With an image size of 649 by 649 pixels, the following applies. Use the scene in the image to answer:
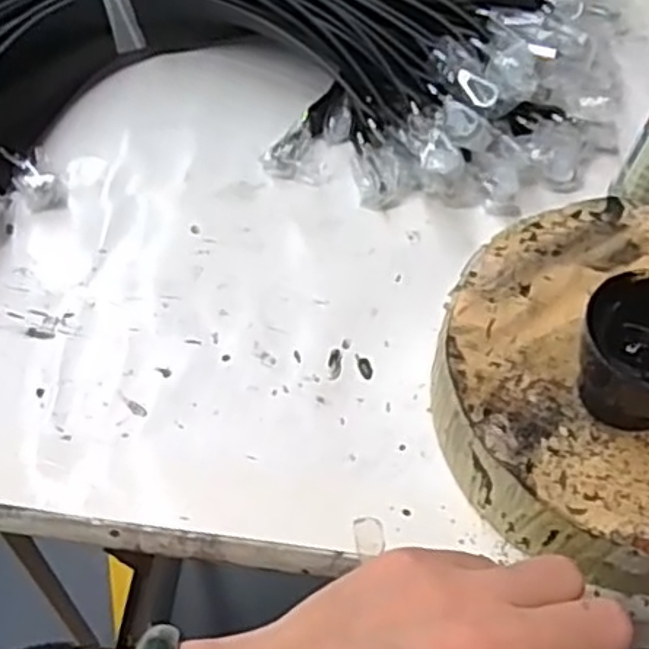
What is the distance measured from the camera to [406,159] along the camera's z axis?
0.52 m

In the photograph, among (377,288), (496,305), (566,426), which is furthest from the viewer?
(377,288)

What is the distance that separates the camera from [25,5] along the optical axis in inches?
21.25

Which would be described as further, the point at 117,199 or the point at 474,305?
the point at 117,199

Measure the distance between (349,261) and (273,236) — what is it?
5.0 cm

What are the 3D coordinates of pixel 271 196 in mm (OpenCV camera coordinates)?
(-33, -78, 528)

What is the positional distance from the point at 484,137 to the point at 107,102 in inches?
10.00

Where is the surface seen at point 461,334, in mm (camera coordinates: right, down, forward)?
(66, 6, 405)

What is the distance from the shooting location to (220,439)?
42.6 centimetres

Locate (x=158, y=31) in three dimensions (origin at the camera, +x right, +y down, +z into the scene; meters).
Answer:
(-0.113, -0.196, 0.586)

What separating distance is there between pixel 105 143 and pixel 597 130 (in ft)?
1.04

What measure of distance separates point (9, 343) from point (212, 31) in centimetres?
26.6

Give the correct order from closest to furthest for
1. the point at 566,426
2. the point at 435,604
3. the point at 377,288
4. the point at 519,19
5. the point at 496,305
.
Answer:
the point at 435,604, the point at 566,426, the point at 496,305, the point at 377,288, the point at 519,19

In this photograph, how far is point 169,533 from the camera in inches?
15.61

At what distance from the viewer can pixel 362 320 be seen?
474mm

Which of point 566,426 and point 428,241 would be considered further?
point 428,241

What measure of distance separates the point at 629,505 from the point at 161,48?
43.4 centimetres

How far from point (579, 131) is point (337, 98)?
0.15 metres

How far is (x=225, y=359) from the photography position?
1.497 ft

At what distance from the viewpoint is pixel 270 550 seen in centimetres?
39.5

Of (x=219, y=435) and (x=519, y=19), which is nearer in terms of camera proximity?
(x=219, y=435)

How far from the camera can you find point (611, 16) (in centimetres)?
61.2

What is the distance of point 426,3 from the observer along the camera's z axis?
0.56 metres
